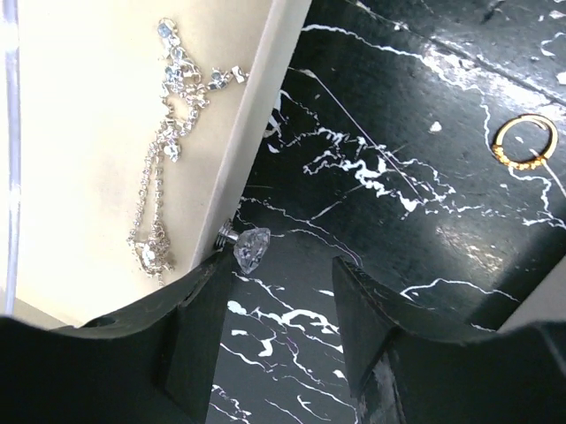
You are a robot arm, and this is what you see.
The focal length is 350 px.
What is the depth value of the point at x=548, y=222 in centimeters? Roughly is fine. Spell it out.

fifteen centimetres

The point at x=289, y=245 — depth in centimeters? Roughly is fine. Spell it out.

nineteen centimetres

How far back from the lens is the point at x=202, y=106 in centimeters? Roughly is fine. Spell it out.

fifteen centimetres

